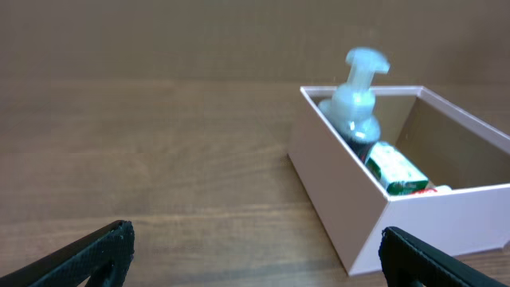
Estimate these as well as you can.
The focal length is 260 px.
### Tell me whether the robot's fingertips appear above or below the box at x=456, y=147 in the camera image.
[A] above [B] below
[B]

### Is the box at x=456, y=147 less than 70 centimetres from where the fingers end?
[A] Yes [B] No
[A]

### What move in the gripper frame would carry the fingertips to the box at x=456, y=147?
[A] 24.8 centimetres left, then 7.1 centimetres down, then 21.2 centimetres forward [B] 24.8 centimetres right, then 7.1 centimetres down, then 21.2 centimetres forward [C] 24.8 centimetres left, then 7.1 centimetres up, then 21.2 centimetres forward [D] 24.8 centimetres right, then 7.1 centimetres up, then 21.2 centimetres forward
[B]

